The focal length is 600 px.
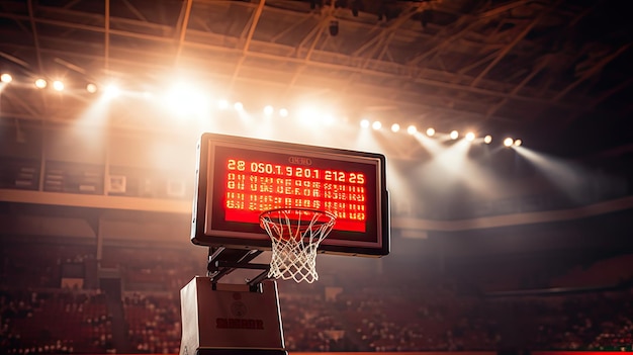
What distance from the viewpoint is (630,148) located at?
48.3ft

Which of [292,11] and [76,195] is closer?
[292,11]

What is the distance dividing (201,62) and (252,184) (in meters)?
8.97

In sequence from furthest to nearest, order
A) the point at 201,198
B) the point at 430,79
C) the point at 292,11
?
the point at 430,79 > the point at 292,11 > the point at 201,198

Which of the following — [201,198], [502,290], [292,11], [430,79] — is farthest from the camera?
[502,290]

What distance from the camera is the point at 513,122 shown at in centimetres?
1549

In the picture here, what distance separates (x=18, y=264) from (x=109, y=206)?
259 centimetres

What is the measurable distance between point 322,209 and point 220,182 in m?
0.72

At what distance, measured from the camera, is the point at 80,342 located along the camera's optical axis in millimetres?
13227

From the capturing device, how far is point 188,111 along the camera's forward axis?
1480cm

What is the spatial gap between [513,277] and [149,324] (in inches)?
404

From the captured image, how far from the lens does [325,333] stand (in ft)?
49.9

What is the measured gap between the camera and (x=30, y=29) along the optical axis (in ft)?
38.1

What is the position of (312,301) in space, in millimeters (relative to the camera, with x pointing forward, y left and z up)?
(16375, 96, -3390)

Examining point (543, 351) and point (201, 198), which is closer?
point (201, 198)

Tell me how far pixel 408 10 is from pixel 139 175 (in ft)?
28.8

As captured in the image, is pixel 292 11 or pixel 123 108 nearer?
pixel 292 11

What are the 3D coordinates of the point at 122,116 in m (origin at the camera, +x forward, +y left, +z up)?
(14.84, 4.79, 1.50)

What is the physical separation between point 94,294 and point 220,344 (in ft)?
38.7

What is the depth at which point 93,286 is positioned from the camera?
1512 cm

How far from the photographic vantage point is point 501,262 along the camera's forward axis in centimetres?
1800

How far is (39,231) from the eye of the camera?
1551cm

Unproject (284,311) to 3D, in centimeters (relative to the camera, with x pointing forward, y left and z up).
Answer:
(1564, 83, -348)
